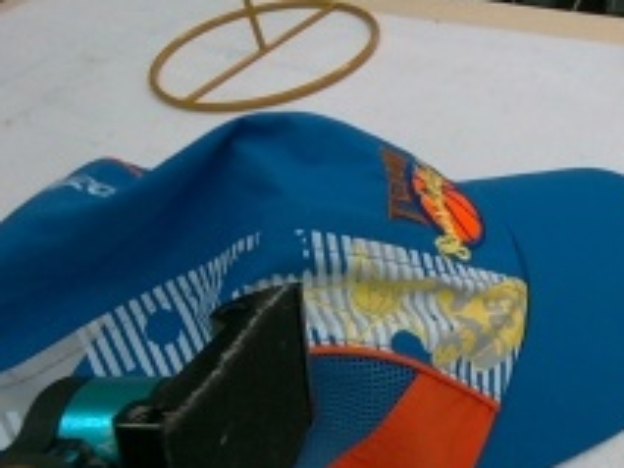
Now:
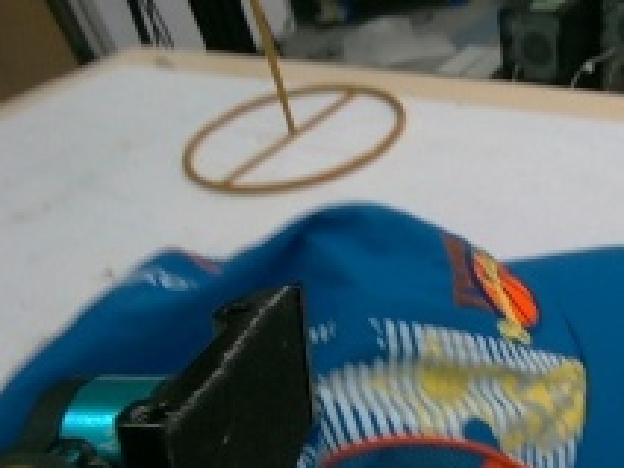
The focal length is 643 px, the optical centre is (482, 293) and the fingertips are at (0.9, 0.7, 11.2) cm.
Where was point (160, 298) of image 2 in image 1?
[82, 203]
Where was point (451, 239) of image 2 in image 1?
[392, 152]
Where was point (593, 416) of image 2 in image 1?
[532, 334]
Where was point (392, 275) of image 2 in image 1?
[323, 185]
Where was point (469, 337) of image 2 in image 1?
[402, 251]
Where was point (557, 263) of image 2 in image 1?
[511, 183]
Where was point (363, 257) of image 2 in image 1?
[292, 166]
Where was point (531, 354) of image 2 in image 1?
[469, 271]
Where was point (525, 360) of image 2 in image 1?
[462, 276]
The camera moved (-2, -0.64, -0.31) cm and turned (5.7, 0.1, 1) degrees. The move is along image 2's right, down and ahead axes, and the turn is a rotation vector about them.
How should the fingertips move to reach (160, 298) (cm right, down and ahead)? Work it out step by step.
In image 1: (82, 203)
Lens distortion: small
With the camera's turn undone = (82, 203) rotated by (-5.7, -0.1, -1) degrees = (83, 274)
Shift in x = 83 − 160 = -77 px
Pixels from centre = 83 − 482 = -399 px
Depth = (focal length × move right − pixels from centre × move ahead) ÷ shift = (643 × (-2) − (-399) × (-0.31)) ÷ (-77) = (-1286 − 123.69) ÷ (-77) = -1409.69 ÷ (-77) = 18.3 cm
Right of the camera = (x − centre x) × depth ÷ focal length = (160 − 482) × 18.3 ÷ 643 = -9.2 cm
Down from the camera = (y − centre y) × depth ÷ focal length = (298 − 293) × 18.3 ÷ 643 = 0.1 cm
From the fingertips = (right, down, depth) − fingertips = (-9.2, 0.1, 18.3) − (0.9, 0.7, 11.2) = (-10.1, -0.6, 7.1) cm
Between the fingers? no
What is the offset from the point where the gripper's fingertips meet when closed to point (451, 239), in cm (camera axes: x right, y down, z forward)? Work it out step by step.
In image 1: (392, 152)
Lens distortion: small
With the camera's turn undone = (392, 152) rotated by (-5.7, -0.1, -1) degrees = (390, 219)
Shift in x = 390 − 451 = -61 px
Pixels from centre = 390 − 482 = -92 px
Depth = (focal length × move right − pixels from centre × move ahead) ÷ shift = (643 × (-2) − (-92) × (-0.31)) ÷ (-61) = (-1286 − 28.52) ÷ (-61) = -1314.52 ÷ (-61) = 21.5 cm
Right of the camera = (x − centre x) × depth ÷ focal length = (451 − 482) × 21.5 ÷ 643 = -1.0 cm
Down from the camera = (y − centre y) × depth ÷ focal length = (239 − 293) × 21.5 ÷ 643 = -1.8 cm
From the fingertips = (right, down, depth) − fingertips = (-1.0, -1.8, 21.5) − (0.9, 0.7, 11.2) = (-1.9, -2.5, 10.3) cm
Between the fingers? no
